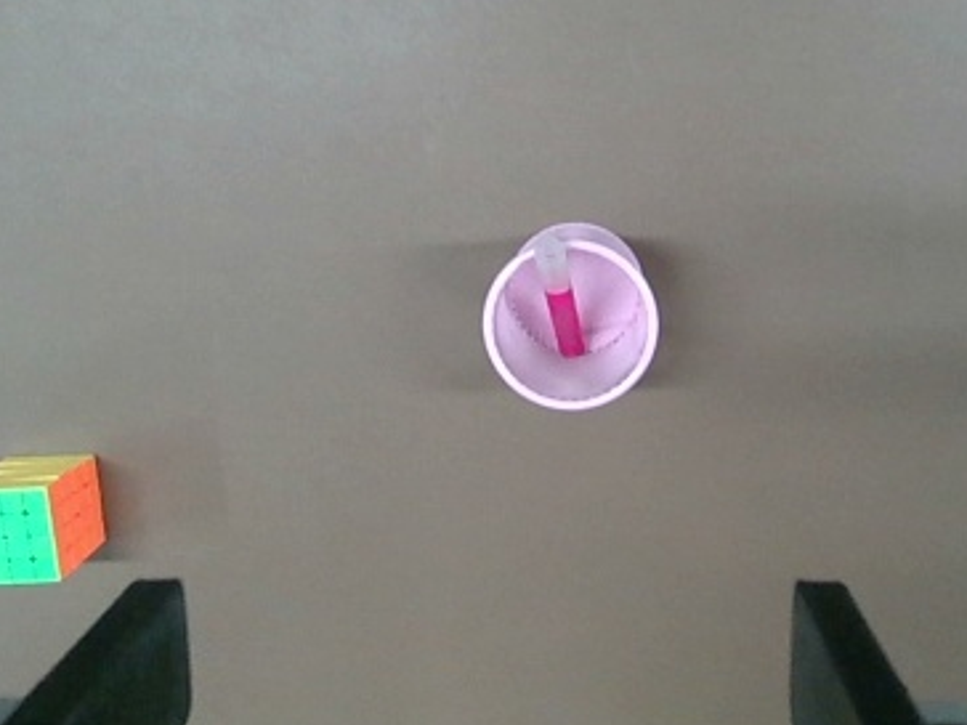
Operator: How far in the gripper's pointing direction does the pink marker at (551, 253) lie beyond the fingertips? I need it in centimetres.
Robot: 35.3 centimetres
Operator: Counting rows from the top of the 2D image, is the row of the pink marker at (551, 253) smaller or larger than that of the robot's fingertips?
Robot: Smaller
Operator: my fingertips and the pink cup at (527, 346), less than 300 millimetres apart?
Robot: No
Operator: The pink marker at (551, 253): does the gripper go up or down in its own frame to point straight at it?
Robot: Up
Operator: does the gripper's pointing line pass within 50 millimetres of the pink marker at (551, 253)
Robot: Yes
